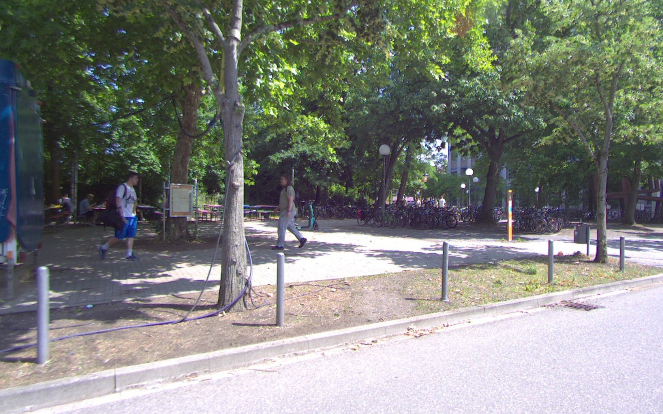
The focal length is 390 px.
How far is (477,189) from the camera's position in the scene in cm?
6720

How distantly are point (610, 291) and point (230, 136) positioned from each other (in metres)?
7.05

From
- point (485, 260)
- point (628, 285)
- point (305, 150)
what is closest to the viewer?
point (628, 285)

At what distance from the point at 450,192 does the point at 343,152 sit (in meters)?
49.2

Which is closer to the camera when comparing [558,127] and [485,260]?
[485,260]

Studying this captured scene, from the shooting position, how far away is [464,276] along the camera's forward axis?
286 inches

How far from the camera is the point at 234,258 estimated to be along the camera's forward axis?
479 centimetres

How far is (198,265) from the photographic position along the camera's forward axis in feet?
25.3

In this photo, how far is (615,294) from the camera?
6.63 m

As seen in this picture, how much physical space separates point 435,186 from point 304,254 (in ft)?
230

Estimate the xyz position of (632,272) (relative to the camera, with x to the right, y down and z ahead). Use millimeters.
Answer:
(6356, 1340, 8112)

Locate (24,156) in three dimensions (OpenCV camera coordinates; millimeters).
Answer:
(-4591, -723, 5899)

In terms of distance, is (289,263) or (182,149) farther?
(182,149)

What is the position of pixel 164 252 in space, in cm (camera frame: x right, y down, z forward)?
(-396, 103, 933)

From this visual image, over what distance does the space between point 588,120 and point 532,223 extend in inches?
355

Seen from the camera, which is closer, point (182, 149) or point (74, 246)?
point (74, 246)

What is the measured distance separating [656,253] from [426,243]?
22.4 feet

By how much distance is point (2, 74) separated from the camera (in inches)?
201

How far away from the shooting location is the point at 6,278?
5180 millimetres

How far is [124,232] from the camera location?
8247 millimetres

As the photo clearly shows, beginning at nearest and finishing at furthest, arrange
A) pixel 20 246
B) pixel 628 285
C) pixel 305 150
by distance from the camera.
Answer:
pixel 20 246 → pixel 628 285 → pixel 305 150

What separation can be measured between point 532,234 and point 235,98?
591 inches

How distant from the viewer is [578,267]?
8.49m
